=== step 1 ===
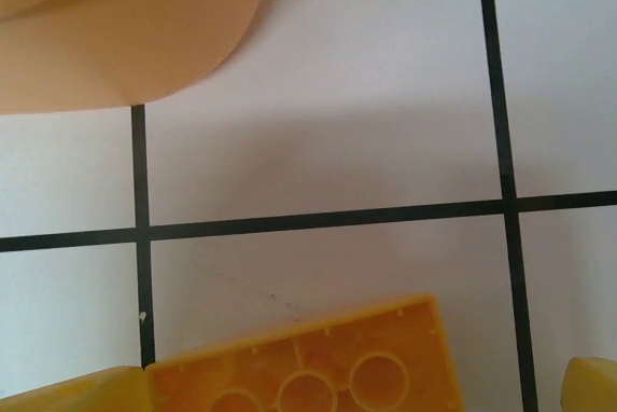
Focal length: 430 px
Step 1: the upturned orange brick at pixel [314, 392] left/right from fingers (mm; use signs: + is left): 9
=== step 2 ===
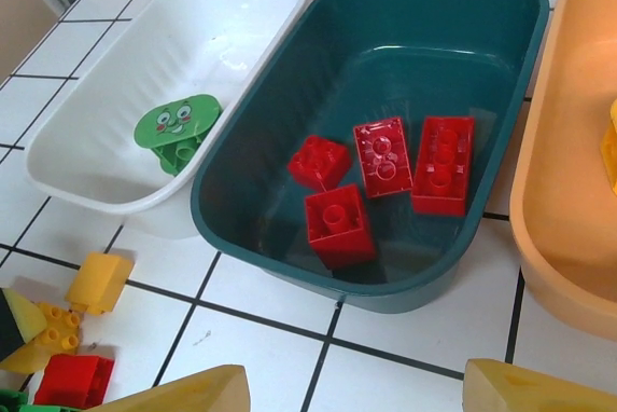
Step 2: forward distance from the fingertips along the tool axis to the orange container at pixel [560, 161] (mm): 191
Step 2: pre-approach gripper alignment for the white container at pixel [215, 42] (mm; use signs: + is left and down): (131, -51)
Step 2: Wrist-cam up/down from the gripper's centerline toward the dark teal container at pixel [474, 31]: up
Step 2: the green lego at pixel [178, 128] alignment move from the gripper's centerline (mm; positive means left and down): (112, -7)
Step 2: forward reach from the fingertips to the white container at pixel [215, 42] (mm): 389
